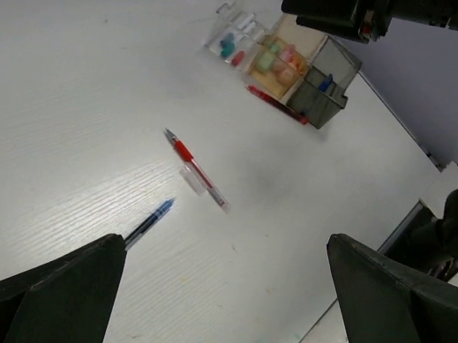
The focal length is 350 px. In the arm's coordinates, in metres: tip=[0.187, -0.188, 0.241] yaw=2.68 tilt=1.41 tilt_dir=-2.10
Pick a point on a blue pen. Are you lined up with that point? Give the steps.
Blue pen: at (162, 210)
Where the gripper would land, going straight down: (133, 326)
Error right in the image ≈ 0.015 m
Error up in the image ≈ 0.128 m
Image right, in the arm's axes = (cos(yaw), sin(yaw)) = (cos(2.68), sin(2.68)) = (-0.895, 0.445)
Image up, in the arm's axes = (-sin(yaw), cos(yaw)) = (-0.445, -0.895)
Move = error right * image right + error up * image up = 0.015 * (-0.895, 0.445) + 0.128 * (-0.445, -0.895) = (-0.070, -0.108) m
Goal = tip + move = (0.187, -0.188) + (-0.070, -0.108) = (0.117, -0.296) m
Length of the move = sqrt((-0.070)^2 + (-0.108)^2) = 0.129 m
Lined up (within 0.02 m)? 0.129 >= 0.02, so no
